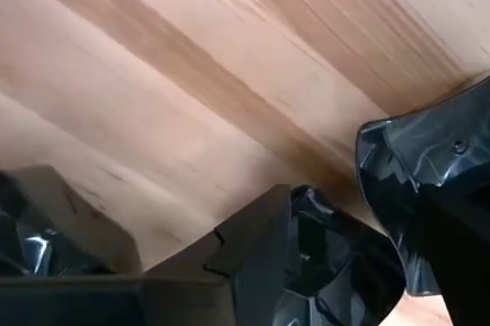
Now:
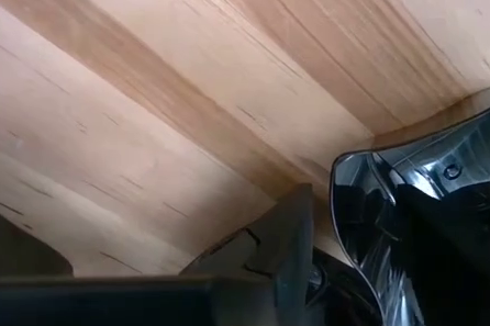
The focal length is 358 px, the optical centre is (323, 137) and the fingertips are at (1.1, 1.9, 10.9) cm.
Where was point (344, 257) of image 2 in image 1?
[376, 224]
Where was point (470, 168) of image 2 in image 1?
[476, 142]
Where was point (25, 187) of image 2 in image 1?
[103, 172]
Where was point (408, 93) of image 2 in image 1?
[416, 79]
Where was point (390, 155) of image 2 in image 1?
[403, 130]
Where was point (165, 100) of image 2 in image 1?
[216, 94]
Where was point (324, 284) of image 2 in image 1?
[352, 254]
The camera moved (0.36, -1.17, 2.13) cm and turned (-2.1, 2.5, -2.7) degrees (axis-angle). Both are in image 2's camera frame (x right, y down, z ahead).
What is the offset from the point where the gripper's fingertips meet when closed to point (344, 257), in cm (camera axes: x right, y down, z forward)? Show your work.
In image 1: (376, 224)
Lens distortion: small
Without the rotation = (376, 224) rotated by (2.1, -2.5, 2.7) degrees = (356, 212)
Parallax in y = 212 - 257 = -45 px
Pixels from centre = 212 - 137 = 75 px
Depth = (focal length · move down - pixels from centre · move ahead) / parallax = (358 · (-1.17) - 75 · 2.13) / (-45) = (-418.86 - 159.75) / (-45) = -578.61 / (-45) = 12.9 cm
Right of the camera = (x - centre x) · depth / focal length = (344 - 323) · 12.9 / 358 = 0.8 cm
Down from the camera = (y - centre y) · depth / focal length = (257 - 137) · 12.9 / 358 = 4.3 cm
Offset = (right, down, depth) - fingertips = (0.8, 4.3, 12.9) - (1.1, 1.9, 10.9) = (-0.3, 2.4, 2.0) cm
Is that point where the fingertips would close? no
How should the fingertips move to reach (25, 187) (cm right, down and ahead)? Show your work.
In image 1: (103, 172)
Lens distortion: small
Without the rotation = (103, 172) rotated by (2.1, -2.5, 2.7) degrees = (80, 149)
Parallax in x = 80 - 25 = 55 px
Pixels from centre = 80 - 323 = -243 px
Depth = (focal length · move right - pixels from centre · move ahead) / parallax = (358 · 0.36 - (-243) · 2.13) / 55 = (128.88 - (-517.59)) / 55 = 646.47 / 55 = 11.8 cm
Right of the camera ≈ -10.0 cm
Down from the camera ≈ 1.6 cm
Offset = (right, down, depth) - fingertips = (-10.0, 1.6, 11.8) - (1.1, 1.9, 10.9) = (-11.1, -0.3, 0.9) cm
Is that point where the fingertips would close? no
